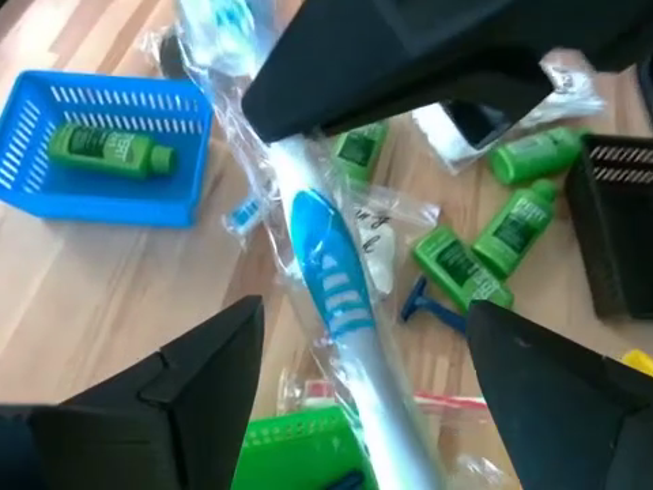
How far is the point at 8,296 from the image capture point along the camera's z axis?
328 mm

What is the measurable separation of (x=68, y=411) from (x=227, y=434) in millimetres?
48

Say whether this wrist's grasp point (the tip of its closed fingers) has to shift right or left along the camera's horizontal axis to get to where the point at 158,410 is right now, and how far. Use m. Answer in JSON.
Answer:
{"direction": "left", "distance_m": 0.032}

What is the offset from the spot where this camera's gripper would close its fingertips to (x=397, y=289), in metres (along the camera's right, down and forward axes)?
(0.047, 0.015, 0.246)

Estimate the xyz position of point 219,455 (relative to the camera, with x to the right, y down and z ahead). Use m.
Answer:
(-0.019, 0.037, 0.077)

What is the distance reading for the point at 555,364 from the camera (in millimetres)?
71

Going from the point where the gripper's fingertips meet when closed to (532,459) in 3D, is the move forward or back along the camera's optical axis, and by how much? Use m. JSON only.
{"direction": "back", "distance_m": 0.031}

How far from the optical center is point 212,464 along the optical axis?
7.3 cm

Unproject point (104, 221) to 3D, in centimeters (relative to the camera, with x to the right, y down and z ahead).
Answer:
(-17.9, -1.9, 35.3)

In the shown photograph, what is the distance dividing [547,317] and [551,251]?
0.203ft

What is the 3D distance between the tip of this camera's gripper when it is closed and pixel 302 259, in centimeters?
2.3

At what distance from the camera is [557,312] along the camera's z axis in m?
0.358

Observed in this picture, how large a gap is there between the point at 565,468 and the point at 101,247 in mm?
357

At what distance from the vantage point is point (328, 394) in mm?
313

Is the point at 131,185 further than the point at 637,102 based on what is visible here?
No

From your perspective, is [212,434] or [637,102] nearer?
[212,434]

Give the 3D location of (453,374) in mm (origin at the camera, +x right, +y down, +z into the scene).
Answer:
(96, 98, 330)

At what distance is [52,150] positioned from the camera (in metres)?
0.354

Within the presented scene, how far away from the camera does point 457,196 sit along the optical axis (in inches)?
15.68

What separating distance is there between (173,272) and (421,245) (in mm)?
197

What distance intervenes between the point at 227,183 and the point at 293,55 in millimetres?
295

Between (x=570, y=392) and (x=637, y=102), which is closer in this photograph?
(x=570, y=392)

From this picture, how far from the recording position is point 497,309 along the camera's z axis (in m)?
0.095

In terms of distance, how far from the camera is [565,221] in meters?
0.396

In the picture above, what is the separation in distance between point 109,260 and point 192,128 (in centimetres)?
13.3

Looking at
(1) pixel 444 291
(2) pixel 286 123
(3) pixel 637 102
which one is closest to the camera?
(2) pixel 286 123

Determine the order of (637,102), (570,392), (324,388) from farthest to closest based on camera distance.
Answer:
(637,102), (324,388), (570,392)
